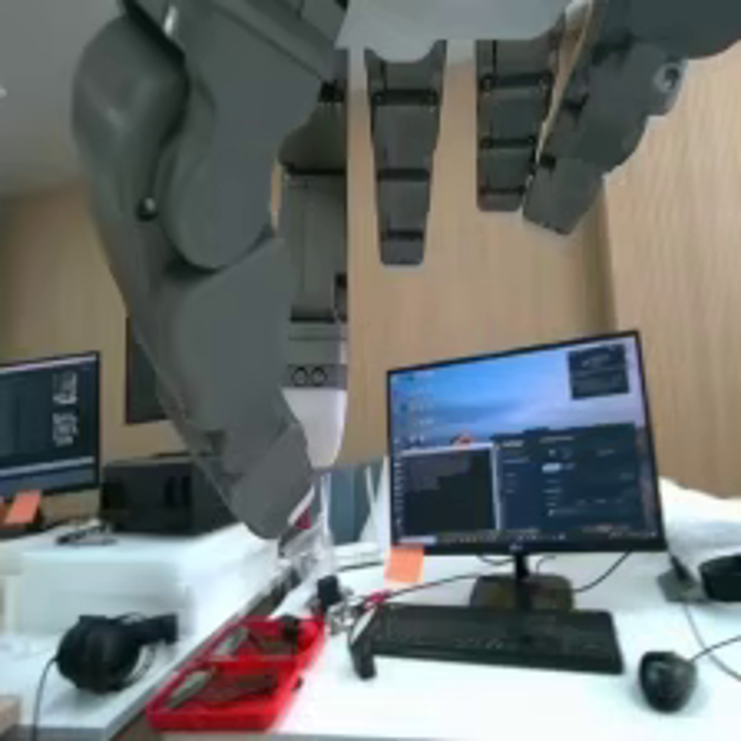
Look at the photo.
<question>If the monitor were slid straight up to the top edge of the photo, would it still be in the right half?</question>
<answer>yes</answer>
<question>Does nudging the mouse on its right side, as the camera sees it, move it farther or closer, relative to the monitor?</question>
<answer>closer</answer>
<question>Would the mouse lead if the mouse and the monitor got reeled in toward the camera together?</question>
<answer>yes</answer>
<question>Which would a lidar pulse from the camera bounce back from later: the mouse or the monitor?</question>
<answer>the monitor</answer>
